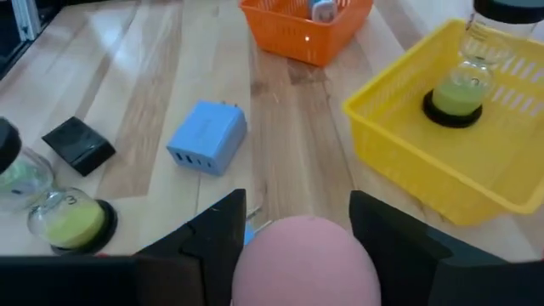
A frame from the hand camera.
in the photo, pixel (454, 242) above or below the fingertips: below
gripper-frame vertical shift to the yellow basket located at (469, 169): 1.1 inches down
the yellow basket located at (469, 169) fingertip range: 6.7 inches
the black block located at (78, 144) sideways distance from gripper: 7.2 inches to the left
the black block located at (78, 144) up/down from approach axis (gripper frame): 0.8 inches down
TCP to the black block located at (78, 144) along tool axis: 5.3 inches
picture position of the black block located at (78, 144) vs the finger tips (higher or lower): higher
